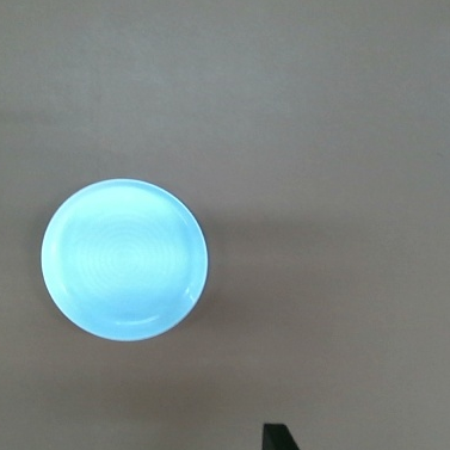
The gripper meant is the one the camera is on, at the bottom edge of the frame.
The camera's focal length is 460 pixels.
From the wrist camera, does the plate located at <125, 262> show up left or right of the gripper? left
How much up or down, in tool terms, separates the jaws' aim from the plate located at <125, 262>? up 2.3 centimetres
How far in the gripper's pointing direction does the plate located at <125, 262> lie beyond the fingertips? 37.1 centimetres
